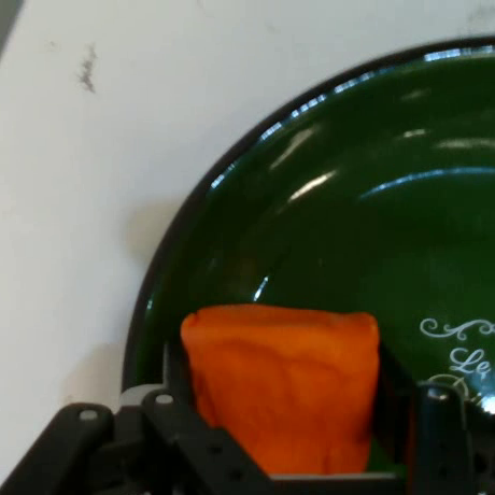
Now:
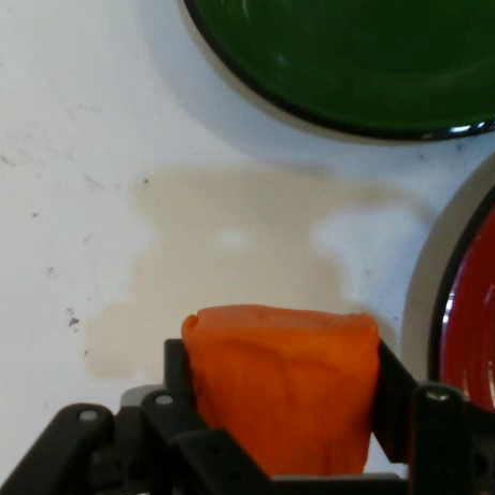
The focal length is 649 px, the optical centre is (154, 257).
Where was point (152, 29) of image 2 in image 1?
out of view
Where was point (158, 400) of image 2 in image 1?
on the gripper
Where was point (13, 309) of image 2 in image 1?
out of view
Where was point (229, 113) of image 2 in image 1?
out of view
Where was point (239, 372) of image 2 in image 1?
moved
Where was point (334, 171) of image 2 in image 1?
out of view
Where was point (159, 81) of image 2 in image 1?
out of view
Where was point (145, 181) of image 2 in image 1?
out of view
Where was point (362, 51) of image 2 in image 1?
out of view
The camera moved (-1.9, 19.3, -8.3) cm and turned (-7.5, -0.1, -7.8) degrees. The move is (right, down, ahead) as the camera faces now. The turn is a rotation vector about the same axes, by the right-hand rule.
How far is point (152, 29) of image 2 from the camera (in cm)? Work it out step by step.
Match in image 1: out of view, so can't triangulate
Depth by eye ≈ 34.2 cm
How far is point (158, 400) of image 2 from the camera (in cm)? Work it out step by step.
Match in image 1: it moves with the camera, so can't triangulate
Depth by eye ≈ 14.0 cm
